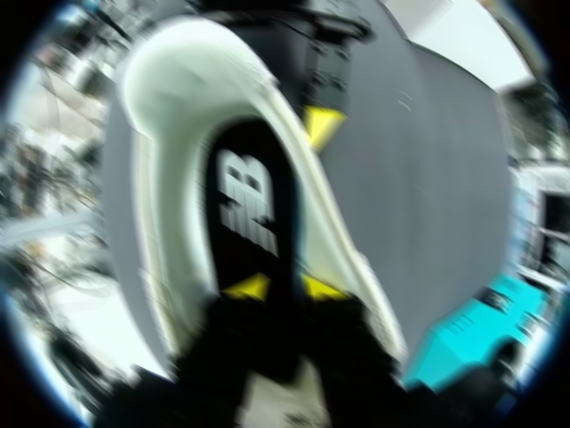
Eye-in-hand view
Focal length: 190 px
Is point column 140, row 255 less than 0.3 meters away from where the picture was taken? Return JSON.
{"estimate": true}
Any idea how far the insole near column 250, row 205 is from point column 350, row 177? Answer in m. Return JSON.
{"estimate_m": 0.083}
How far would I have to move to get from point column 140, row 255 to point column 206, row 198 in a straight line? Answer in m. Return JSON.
{"estimate_m": 0.113}
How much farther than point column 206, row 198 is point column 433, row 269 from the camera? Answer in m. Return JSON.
{"estimate_m": 0.042}
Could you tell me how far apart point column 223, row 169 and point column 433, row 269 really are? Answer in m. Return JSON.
{"estimate_m": 0.232}
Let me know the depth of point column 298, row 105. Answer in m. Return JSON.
{"estimate_m": 0.138}
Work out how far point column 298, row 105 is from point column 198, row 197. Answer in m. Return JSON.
{"estimate_m": 0.106}
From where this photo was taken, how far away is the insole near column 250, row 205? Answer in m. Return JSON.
{"estimate_m": 0.116}
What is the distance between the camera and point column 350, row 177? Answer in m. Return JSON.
{"estimate_m": 0.146}
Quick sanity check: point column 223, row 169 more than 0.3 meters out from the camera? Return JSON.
{"estimate": false}
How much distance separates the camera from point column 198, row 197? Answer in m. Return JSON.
{"estimate_m": 0.115}
